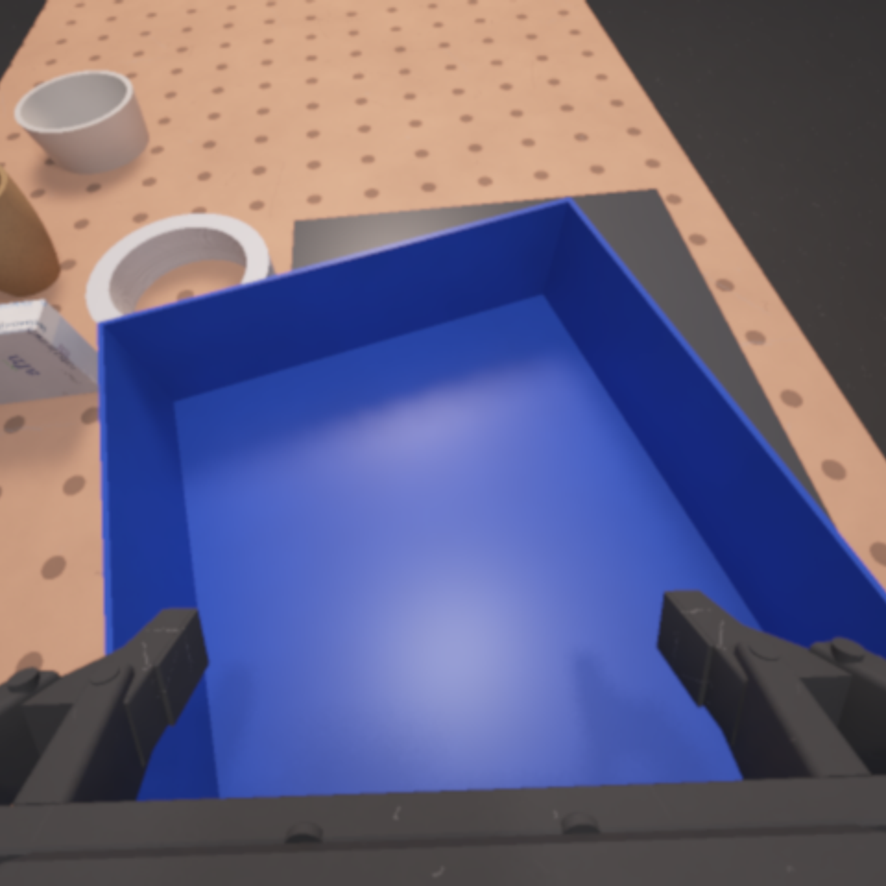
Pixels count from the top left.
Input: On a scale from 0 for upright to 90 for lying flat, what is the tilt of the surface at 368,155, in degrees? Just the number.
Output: 90
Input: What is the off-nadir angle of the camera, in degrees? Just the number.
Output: 28
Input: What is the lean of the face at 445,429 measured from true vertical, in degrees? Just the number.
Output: 90
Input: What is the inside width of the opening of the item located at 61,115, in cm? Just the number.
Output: 7.4
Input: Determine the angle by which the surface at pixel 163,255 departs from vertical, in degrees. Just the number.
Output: 0
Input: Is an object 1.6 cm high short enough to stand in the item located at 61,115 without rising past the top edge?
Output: yes
